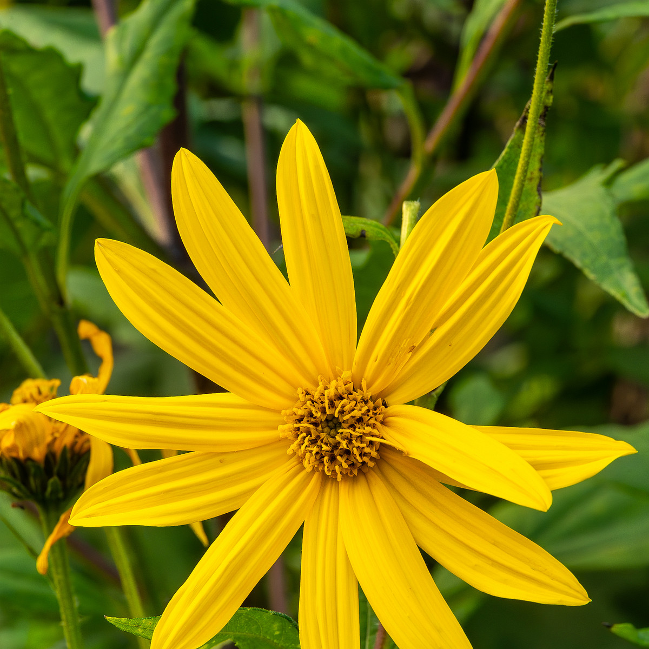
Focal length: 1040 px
> Say the depth of the surface at x=1, y=207. A rough figure will do.
19 centimetres
> i need the depth for the surface at x=158, y=415
A rough figure will do.
15 centimetres
> how far the surface at x=250, y=302 from the green stem @ x=408, y=218
A rough figure will do.
3 centimetres
> Report the depth value at the yellow petal @ x=316, y=244. A rough figure will do.
15 centimetres
